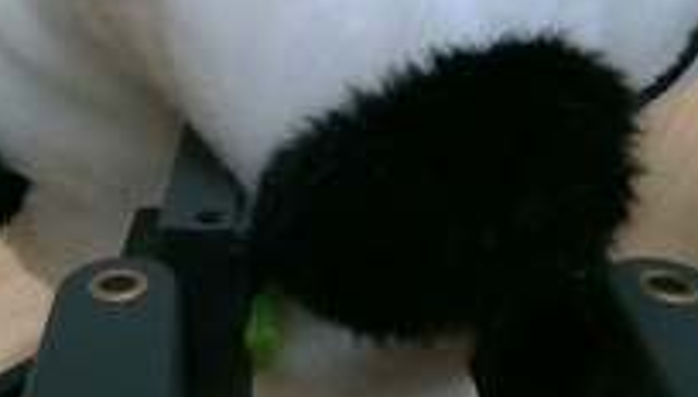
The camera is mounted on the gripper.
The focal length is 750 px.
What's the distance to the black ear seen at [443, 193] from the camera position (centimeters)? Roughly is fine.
approx. 8 cm

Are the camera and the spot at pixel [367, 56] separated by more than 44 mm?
yes

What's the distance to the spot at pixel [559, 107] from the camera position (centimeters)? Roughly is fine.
approx. 8 cm

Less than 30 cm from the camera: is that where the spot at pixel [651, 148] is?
no

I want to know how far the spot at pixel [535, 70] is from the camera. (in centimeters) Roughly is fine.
approx. 8 cm

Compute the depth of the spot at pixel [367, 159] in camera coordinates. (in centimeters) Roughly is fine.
approx. 8 cm

